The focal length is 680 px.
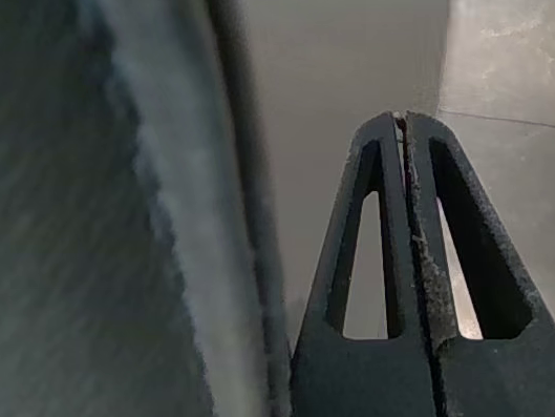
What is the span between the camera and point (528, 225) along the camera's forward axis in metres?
0.995

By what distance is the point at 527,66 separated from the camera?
1268 millimetres

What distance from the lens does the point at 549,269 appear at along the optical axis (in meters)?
0.945

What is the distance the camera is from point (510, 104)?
47.12 inches

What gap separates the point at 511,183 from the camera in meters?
1.062
